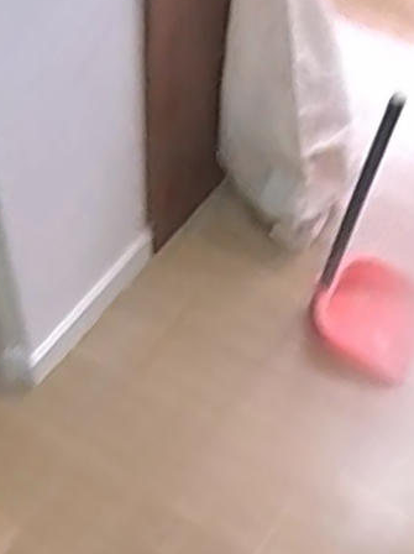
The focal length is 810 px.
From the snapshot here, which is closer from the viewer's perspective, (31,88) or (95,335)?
(31,88)

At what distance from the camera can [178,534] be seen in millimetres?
1470

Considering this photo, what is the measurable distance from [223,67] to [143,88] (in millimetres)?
199

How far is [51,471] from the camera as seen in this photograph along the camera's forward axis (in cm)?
152.6

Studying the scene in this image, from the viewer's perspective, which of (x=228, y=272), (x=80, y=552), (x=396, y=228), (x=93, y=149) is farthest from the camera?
(x=396, y=228)

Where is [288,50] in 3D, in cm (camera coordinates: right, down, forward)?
(16.0, -44.1, 164.2)

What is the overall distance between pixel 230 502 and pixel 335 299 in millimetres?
554

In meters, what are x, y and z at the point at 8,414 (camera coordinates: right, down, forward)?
(-0.388, 0.269, 1.578)

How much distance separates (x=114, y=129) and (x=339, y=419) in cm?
73.4

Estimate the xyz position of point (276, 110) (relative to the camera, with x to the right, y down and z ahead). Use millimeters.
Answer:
(145, -346, 1743)

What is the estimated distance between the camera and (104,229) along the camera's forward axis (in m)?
1.769

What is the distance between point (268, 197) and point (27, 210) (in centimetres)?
57.1

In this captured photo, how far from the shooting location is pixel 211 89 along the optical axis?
70.68 inches

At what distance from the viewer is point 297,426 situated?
5.253 feet

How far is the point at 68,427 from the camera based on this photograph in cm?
157.5

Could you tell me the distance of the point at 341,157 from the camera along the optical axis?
72.30 inches

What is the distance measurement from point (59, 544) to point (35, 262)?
0.583m

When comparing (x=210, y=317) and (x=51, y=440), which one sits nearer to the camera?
(x=51, y=440)

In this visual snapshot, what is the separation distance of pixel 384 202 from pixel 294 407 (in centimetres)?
75.7

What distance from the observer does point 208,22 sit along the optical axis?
1672mm

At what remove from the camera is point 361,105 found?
2.112m

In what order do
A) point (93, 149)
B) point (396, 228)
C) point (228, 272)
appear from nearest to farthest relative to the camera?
point (93, 149) < point (228, 272) < point (396, 228)

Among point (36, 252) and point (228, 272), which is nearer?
point (36, 252)
